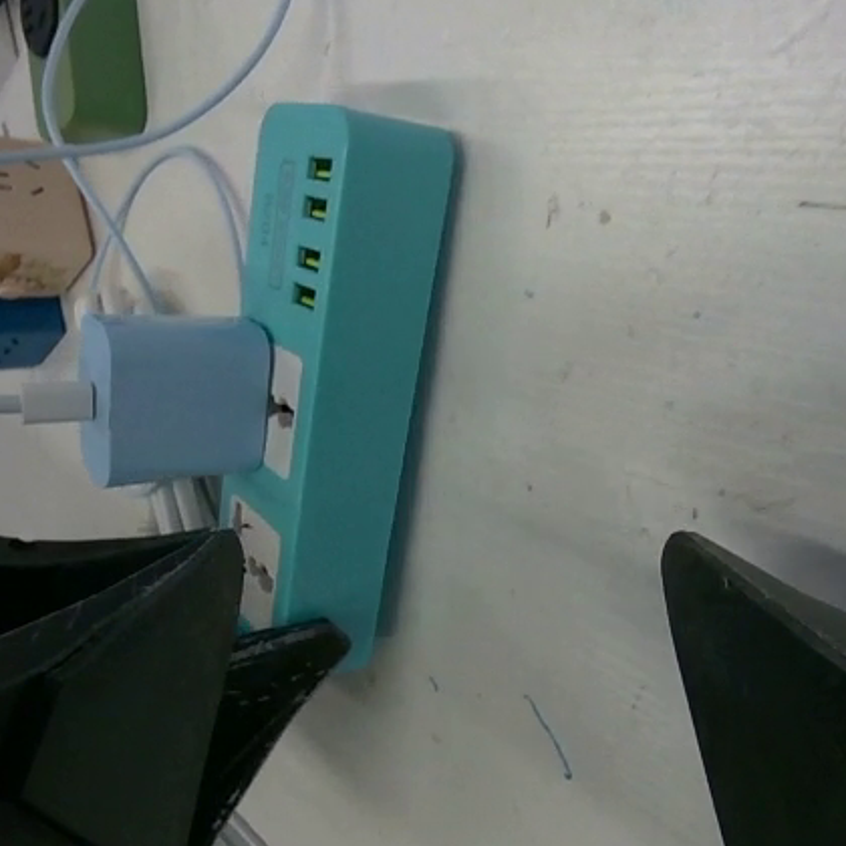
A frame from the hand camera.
**Question:** After rotating the picture half a turn, is the plug at (172,401) on the left or right of the socket at (373,323)? Answer in JSON.
**Answer:** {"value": "right"}

**Question:** Going left to right through the image, is the socket at (373,323) the first of the plug at (172,401) and the socket at (373,323) you would count? Answer in JSON.
**Answer:** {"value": "no"}

